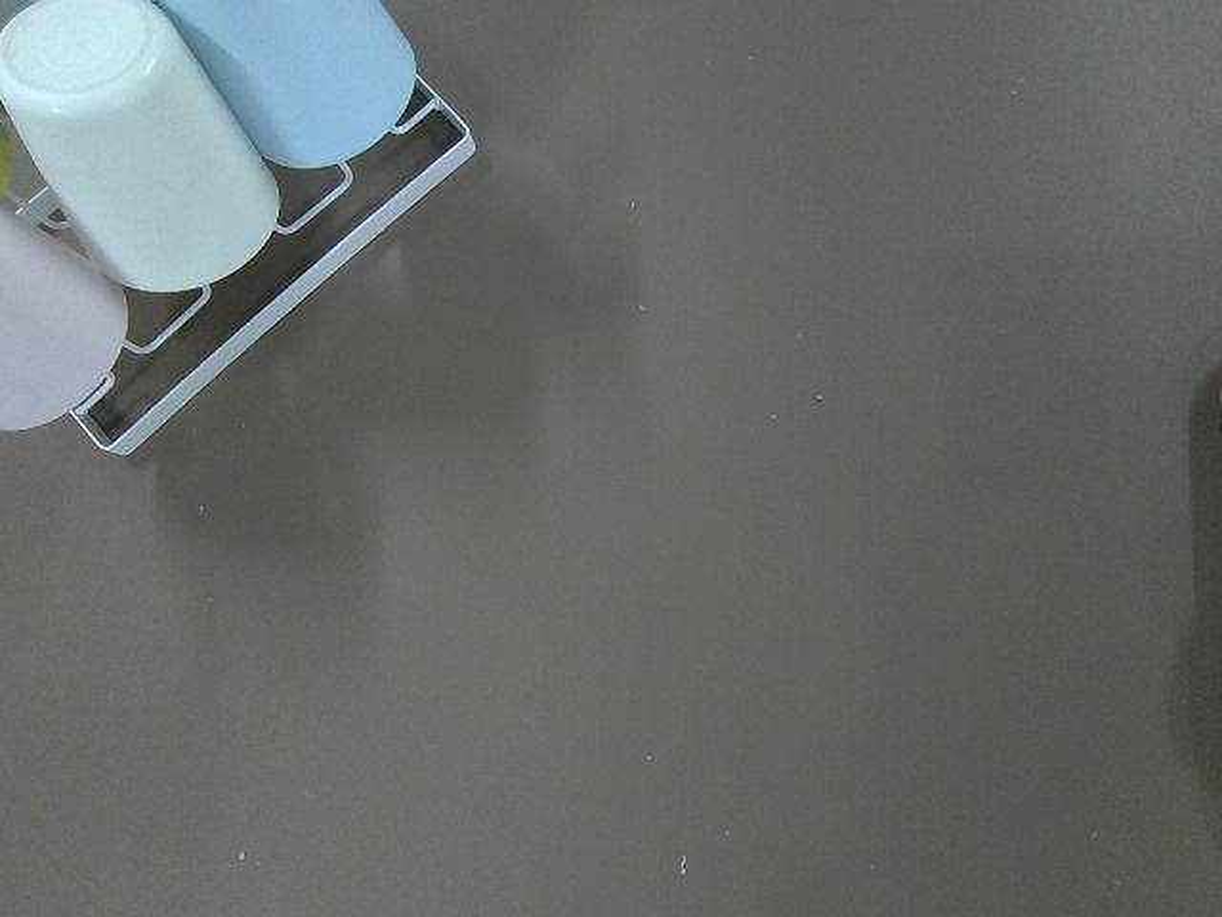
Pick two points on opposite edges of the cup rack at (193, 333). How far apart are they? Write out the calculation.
True span: about 22.8 cm
Opposite edges: (75, 419), (440, 99)
Span in pixels = sqrt((440 - 75)^2 + (419 - 99)^2) = 485 px
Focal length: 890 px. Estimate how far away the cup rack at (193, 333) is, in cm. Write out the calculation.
Distance = focal length * true span / span in pixels = 890 * 22.8 / 485 = 41.8 cm
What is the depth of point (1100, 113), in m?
0.41
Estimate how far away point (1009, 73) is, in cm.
41.8
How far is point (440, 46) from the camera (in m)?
0.44
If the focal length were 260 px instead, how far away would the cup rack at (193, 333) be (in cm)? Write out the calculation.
Distance = focal length * true span / span in pixels = 260 * 22.8 / 485 = 12.2 cm
